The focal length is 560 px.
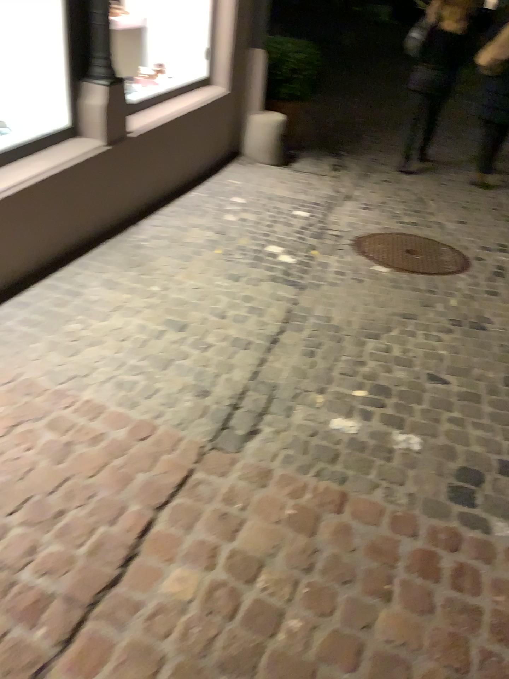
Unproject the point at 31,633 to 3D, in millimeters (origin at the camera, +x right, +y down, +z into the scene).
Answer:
(-486, 661, 1226)

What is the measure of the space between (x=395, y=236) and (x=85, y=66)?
2.20 meters

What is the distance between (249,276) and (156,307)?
0.66 metres

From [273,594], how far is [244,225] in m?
2.69

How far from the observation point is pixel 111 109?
3.03 metres

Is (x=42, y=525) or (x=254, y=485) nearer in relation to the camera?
(x=42, y=525)

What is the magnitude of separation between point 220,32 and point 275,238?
214cm

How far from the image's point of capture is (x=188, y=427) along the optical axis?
1.89 metres

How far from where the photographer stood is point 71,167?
2736 mm

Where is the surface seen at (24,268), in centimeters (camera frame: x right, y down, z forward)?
(-106, -30, 257)

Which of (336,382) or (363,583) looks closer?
(363,583)

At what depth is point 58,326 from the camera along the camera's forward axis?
2.31 meters

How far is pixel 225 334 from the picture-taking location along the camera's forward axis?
2.46 metres

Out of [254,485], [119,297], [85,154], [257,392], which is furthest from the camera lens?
[85,154]

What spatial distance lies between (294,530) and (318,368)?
0.86 metres

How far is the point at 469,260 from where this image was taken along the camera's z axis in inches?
142

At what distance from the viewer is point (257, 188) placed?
14.7ft

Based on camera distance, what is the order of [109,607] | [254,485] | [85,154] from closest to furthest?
[109,607] → [254,485] → [85,154]

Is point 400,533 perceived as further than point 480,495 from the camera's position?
No

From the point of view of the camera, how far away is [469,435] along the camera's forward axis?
1982 millimetres

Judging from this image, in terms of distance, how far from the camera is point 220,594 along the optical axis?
1357 mm

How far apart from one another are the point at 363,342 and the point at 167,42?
324 centimetres

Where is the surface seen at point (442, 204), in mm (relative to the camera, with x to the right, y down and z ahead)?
(1600, -1081, 4727)
